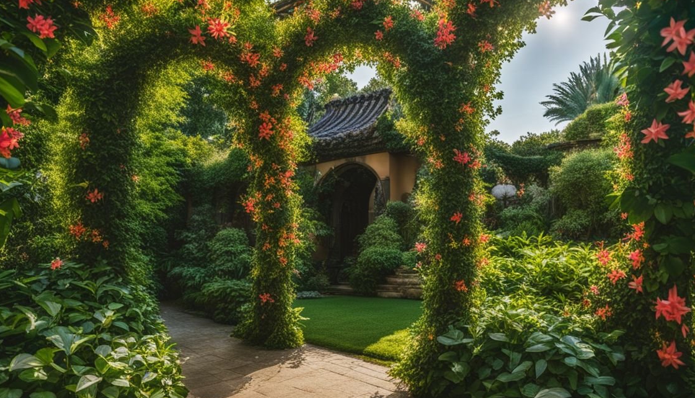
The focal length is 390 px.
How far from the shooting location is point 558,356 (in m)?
2.39

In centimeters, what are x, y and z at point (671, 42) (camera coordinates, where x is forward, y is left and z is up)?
(221, -175, 84)

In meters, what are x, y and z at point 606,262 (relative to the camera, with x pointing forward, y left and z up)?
(2.72, -1.76, -0.44)

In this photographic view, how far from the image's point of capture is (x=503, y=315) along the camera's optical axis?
300 centimetres

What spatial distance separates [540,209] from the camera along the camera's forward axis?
1007 cm

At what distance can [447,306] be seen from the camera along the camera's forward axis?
3333 millimetres

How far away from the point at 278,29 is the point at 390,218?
637cm

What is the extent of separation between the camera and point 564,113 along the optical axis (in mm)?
25171

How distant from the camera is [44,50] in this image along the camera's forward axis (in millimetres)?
1750

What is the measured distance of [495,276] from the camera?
4544 mm

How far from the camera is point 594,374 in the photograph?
2.27 meters

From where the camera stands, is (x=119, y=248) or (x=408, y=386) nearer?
(x=408, y=386)

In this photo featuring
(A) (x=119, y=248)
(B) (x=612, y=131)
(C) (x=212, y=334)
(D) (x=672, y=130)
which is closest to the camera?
(D) (x=672, y=130)

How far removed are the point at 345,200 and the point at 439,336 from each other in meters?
9.99

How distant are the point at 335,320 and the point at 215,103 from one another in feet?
12.5

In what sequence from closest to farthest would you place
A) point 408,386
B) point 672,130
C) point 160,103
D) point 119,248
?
point 672,130
point 408,386
point 119,248
point 160,103

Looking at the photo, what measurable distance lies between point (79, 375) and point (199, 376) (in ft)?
6.57

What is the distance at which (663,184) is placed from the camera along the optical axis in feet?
7.39

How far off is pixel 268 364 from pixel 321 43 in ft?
11.8

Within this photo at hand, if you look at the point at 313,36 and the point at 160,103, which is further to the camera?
the point at 160,103

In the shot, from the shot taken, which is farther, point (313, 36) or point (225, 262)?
point (225, 262)

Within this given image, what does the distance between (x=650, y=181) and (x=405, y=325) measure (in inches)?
165

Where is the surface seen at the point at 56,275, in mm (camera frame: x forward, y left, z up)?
(3244, 2501, -656)
